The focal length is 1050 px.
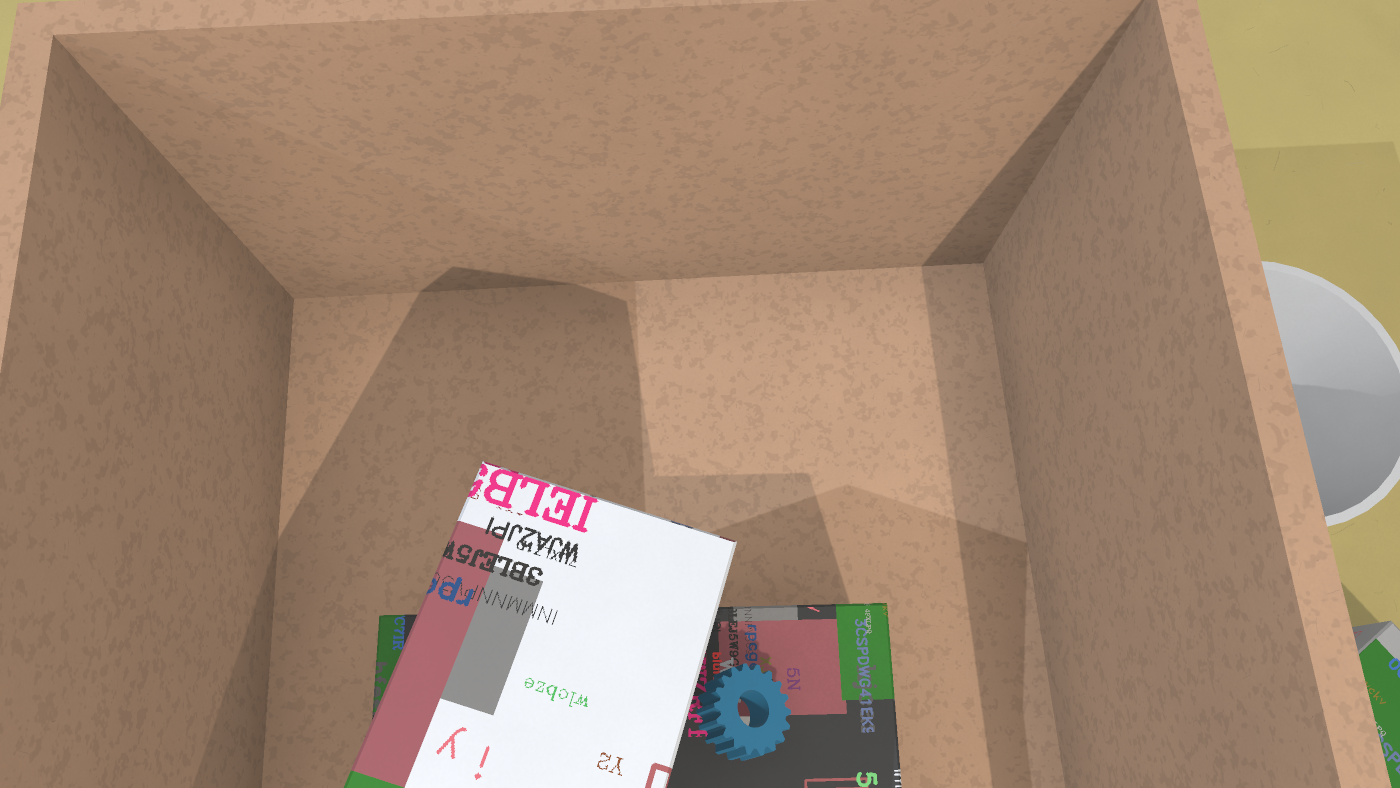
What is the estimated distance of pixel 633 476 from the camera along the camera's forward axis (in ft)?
1.312

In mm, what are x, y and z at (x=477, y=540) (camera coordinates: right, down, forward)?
(-55, 36, 257)

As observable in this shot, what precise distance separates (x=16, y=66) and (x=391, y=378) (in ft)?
0.577

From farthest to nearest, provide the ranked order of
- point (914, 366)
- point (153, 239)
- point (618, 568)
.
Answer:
point (914, 366)
point (153, 239)
point (618, 568)

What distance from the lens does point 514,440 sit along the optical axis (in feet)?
1.325

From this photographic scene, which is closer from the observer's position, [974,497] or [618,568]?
[618,568]

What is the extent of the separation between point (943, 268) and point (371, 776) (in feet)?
0.966

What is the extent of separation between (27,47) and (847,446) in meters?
0.287

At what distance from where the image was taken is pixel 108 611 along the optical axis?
10.78 inches

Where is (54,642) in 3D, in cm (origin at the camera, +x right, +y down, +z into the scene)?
(-15.4, 5.9, 25.0)

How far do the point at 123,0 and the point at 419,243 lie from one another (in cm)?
13.2

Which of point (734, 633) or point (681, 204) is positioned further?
point (681, 204)

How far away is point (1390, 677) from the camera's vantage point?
13.89 inches

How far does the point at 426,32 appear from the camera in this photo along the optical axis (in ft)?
0.888

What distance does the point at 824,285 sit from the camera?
0.425m

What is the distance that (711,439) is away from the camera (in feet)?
1.327

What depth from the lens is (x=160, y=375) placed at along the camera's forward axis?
30.8 centimetres

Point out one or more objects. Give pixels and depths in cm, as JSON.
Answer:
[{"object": "gear", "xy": [758, 704], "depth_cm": 30.4}]
